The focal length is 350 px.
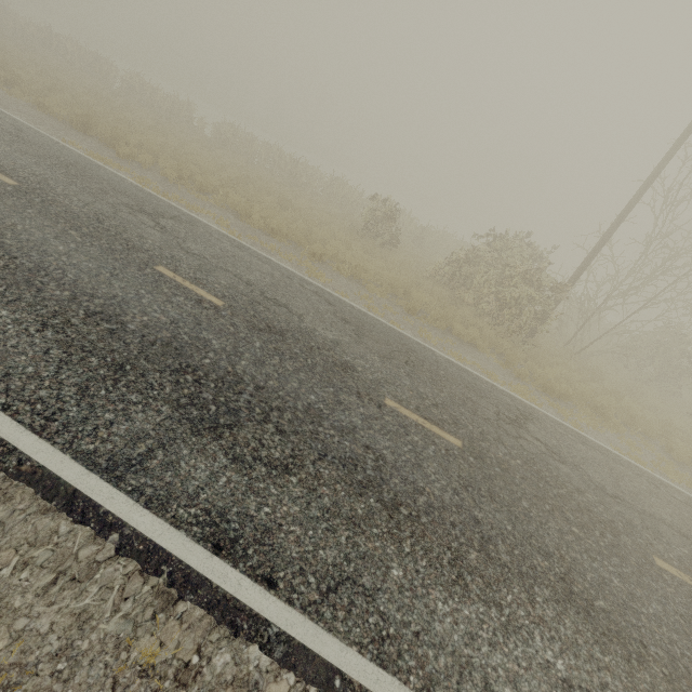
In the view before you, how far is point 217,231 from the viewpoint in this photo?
31.9ft

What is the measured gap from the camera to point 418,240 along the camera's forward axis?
72.0 ft

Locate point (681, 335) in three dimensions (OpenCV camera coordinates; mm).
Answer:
(15252, -467, 15719)

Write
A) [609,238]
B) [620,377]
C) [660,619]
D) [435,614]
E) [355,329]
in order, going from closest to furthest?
1. [435,614]
2. [660,619]
3. [355,329]
4. [609,238]
5. [620,377]

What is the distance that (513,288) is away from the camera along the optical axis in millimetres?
12141

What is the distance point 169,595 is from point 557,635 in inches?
162

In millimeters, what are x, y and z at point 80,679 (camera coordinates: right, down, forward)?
(-1815, 2280, 2365)

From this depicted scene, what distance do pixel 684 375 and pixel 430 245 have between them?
14.7 metres

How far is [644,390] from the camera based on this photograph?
1461 cm

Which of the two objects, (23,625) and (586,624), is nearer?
(23,625)

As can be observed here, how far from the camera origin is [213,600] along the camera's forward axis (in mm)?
2943

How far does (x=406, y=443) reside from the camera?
5391 millimetres

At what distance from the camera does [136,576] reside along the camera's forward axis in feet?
9.54

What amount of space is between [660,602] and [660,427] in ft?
27.6

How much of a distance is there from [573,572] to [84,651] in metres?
5.46

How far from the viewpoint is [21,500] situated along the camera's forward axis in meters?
3.01

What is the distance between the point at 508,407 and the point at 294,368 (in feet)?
17.6

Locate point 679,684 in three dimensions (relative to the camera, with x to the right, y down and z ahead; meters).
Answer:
(3.81, 3.88, 3.96)

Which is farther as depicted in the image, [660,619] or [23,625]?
[660,619]

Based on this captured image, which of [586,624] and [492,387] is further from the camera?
[492,387]

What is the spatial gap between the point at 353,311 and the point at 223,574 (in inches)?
265

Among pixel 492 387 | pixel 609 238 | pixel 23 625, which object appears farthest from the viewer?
pixel 609 238
